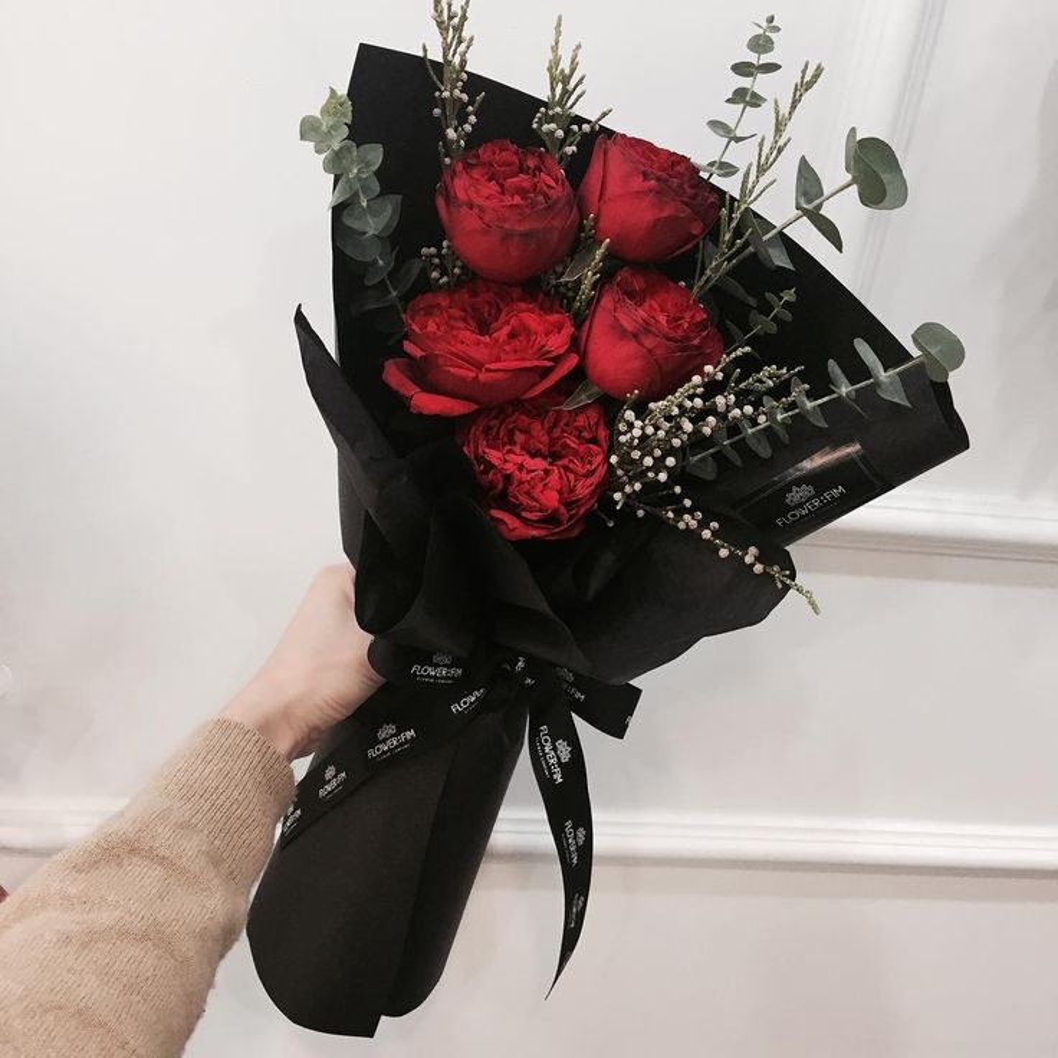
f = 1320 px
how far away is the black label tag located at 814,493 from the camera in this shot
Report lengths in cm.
Around 67.6 centimeters.
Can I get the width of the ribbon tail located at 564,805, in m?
Close to 0.027 meters.
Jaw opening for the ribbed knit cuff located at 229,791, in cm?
The ribbed knit cuff located at 229,791: about 8.3 centimeters.
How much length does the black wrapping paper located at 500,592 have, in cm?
around 47.4 centimeters
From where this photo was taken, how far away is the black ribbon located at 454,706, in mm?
Roughly 732 millimeters.
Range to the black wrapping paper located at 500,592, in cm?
It's about 67.2 centimeters away.
